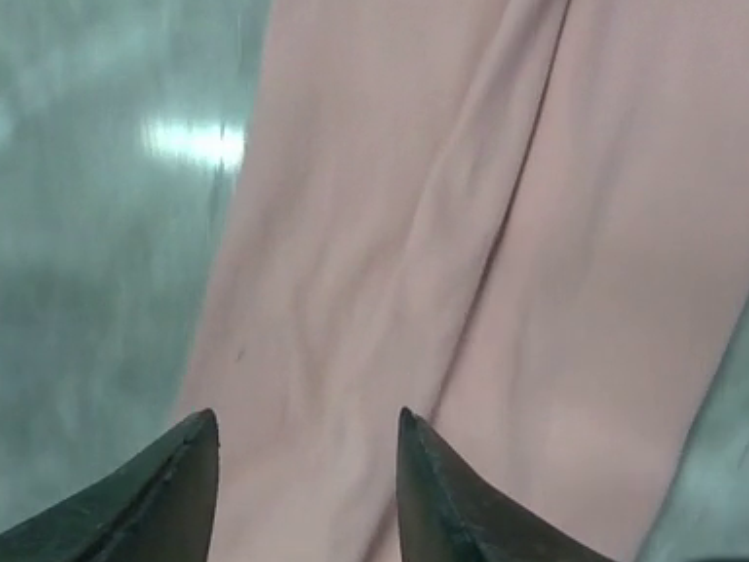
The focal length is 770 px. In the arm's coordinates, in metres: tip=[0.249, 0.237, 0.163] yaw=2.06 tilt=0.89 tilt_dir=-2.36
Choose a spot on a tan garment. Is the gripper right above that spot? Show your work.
Tan garment: at (543, 90)
Where the gripper would land: (452, 376)
Gap right in the image ≈ 0.032 m
Gap up in the image ≈ 0.105 m
Image right, in the arm's axes = (cos(yaw), sin(yaw)) = (cos(2.06), sin(2.06)) = (-0.470, 0.883)
Image up, in the arm's axes = (-sin(yaw), cos(yaw)) = (-0.883, -0.470)
Move = gap right × image right + gap up × image up = 0.032 × (-0.470, 0.883) + 0.105 × (-0.883, -0.470) = (-0.108, -0.021) m
Goal = tip + move = (0.249, 0.237) + (-0.108, -0.021) = (0.141, 0.216) m
Length of the move = √((-0.108)² + (-0.021)²) = 0.110 m
Lined up (within 0.02 m)? 0.110 ≥ 0.02, so no
